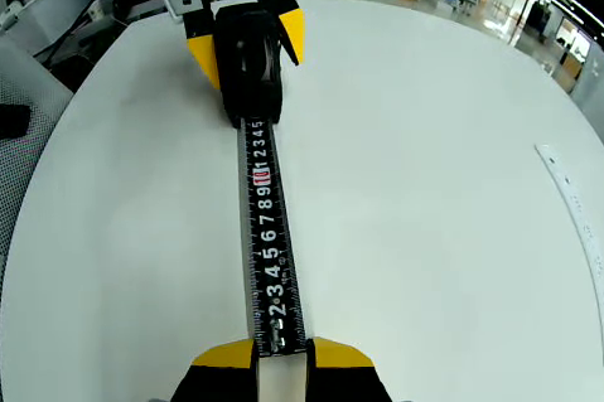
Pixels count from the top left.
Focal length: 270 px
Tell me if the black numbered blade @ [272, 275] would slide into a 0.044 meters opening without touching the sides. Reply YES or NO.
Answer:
YES
